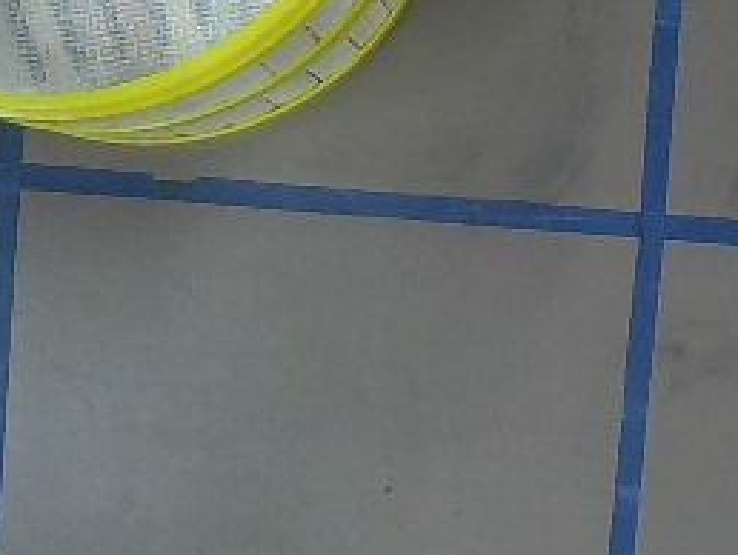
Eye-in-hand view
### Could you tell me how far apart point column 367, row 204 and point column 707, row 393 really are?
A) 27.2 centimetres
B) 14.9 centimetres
B

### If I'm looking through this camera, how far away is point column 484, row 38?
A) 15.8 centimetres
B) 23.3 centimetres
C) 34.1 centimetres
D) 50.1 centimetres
D

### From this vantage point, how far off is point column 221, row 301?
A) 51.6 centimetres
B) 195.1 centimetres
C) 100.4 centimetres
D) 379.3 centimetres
A

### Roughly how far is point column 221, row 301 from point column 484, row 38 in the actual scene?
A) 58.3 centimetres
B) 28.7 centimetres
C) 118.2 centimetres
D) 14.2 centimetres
D

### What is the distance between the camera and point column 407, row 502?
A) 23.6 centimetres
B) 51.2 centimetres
B

